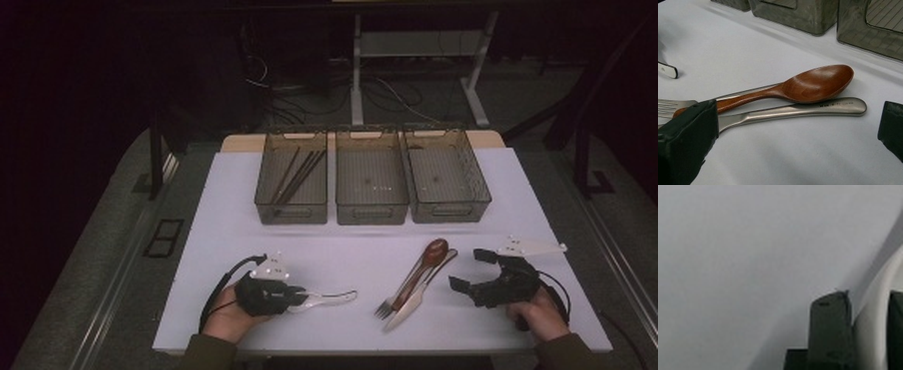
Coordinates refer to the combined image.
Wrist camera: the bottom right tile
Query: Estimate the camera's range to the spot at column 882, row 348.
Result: 89 millimetres.
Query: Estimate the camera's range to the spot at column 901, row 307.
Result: 90 millimetres.
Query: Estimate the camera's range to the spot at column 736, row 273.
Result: 132 millimetres.
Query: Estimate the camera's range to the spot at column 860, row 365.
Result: 89 millimetres.
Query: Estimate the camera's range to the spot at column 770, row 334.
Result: 123 millimetres.
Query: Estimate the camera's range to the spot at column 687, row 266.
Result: 133 millimetres.
